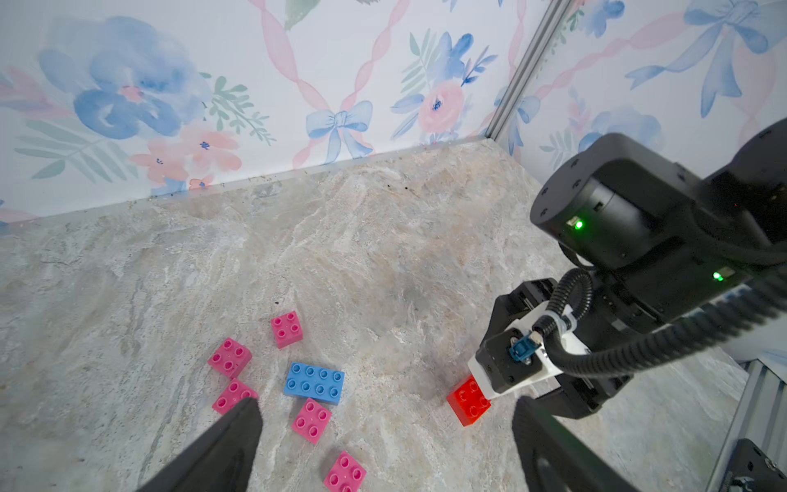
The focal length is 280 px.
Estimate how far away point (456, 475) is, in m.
0.314
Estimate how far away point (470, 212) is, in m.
0.591
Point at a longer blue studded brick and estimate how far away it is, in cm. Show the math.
Location: (314, 382)
Edge pixels: (287, 377), (342, 388)
Size in the image = sqrt((342 - 287)**2 + (388 - 377)**2) = 56 px
True size ~ 6.4 cm
Depth = focal length * true size / size in the image = 280 * 6.4 / 56 = 32.0 cm
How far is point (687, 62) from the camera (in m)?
0.506
